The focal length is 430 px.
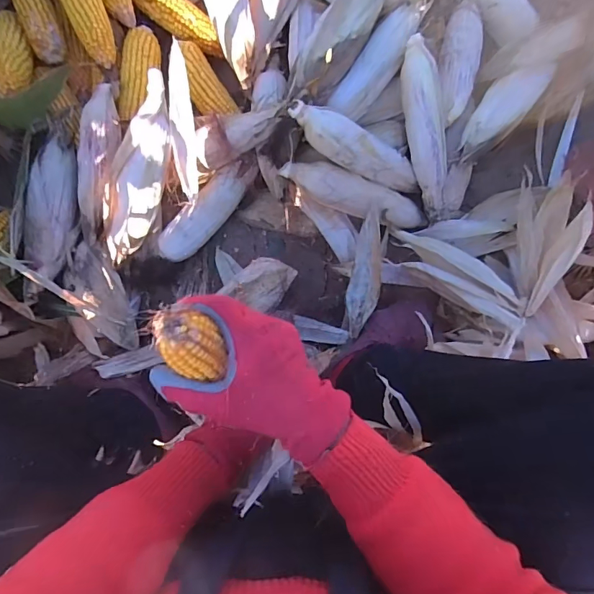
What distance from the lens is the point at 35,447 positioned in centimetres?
41.4

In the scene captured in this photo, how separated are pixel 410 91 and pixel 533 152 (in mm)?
242

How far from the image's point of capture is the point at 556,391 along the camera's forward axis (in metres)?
0.408

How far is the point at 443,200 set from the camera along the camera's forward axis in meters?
0.668

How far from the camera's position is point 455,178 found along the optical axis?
673 mm

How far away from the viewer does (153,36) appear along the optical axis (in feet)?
2.200

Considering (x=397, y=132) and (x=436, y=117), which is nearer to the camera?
(x=436, y=117)

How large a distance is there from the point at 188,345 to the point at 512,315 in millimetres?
492

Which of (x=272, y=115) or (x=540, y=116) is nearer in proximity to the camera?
(x=272, y=115)

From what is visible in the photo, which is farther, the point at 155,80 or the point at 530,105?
the point at 530,105

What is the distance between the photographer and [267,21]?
2.217 ft

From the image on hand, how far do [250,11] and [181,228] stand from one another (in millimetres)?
348

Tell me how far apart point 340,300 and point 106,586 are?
0.490 meters

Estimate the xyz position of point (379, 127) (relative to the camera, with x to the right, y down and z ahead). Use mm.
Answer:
(130, -267, 690)

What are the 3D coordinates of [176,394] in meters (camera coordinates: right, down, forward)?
(-0.087, 0.071, 0.311)

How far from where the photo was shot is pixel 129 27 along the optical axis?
66.4 cm

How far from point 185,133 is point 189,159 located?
0.035 meters

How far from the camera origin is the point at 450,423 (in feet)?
1.541

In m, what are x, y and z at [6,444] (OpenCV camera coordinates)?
(-0.263, 0.134, 0.390)

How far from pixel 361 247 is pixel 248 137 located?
0.228 meters

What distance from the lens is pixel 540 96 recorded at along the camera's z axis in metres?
0.664
